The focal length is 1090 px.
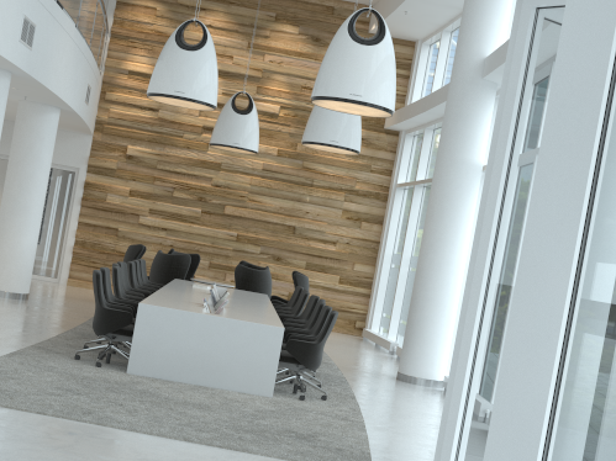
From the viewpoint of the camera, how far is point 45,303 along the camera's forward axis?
17280 millimetres

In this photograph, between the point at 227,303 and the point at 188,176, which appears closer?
the point at 227,303

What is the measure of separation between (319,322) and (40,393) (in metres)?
4.29

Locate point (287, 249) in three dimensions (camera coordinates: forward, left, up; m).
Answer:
(22.37, 0.43, -0.40)

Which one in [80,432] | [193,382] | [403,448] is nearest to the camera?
[80,432]

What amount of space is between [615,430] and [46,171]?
1549 centimetres

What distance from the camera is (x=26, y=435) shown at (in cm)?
734

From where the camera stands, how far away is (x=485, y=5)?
15.1m

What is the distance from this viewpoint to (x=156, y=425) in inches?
333

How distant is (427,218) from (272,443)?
7159mm

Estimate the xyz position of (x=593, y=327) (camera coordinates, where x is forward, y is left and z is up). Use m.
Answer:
(2.77, -0.72, -0.25)

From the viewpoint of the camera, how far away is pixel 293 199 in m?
22.4

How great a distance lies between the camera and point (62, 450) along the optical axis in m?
7.08

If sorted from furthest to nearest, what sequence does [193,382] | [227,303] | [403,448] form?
[227,303]
[193,382]
[403,448]

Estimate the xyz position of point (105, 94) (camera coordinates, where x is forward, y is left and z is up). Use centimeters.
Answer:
(2232, 411, 276)

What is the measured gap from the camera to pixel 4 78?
1351 cm

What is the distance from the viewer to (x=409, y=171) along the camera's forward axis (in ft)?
72.3

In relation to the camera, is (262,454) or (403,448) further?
(403,448)

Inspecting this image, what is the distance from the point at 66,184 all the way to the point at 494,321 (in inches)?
699

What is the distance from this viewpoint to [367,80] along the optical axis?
10992mm

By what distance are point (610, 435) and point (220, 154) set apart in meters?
19.9

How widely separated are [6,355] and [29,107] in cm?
719

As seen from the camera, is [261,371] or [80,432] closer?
[80,432]
